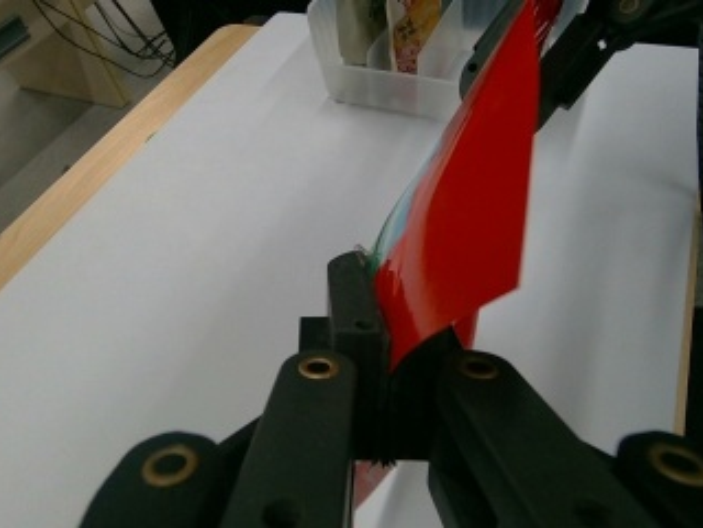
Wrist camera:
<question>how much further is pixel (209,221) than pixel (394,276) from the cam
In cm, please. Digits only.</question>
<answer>32.7</answer>
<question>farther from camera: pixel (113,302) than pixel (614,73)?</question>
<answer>No</answer>
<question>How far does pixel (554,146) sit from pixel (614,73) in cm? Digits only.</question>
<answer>12.2</answer>
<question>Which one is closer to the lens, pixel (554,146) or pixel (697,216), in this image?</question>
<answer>pixel (697,216)</answer>
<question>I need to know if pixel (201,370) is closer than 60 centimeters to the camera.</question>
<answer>Yes</answer>
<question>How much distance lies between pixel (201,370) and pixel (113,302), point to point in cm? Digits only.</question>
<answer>10.6</answer>
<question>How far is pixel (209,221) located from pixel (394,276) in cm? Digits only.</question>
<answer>35.6</answer>
